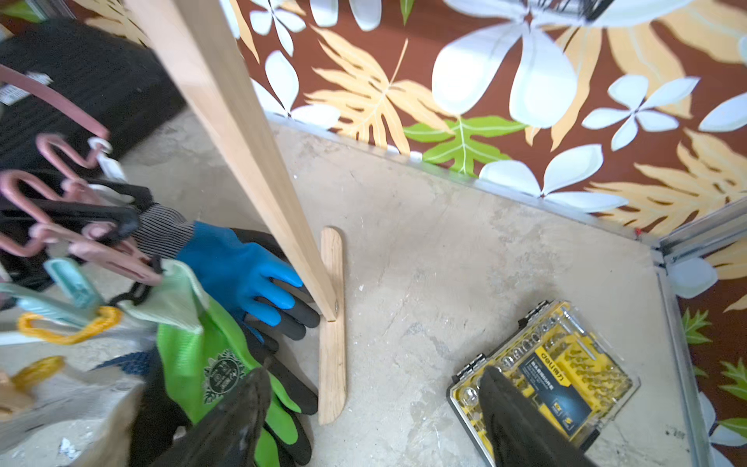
How far in the gripper's pointing direction does the blue glove at 234,268 lie beyond the fingertips (m)? A rough figure will do. Number only.

0.19

In the left-right direction, how far is the blue glove at 234,268 from the fingers (m)? A rough figure will do. Number only. Positive means right.

-0.16

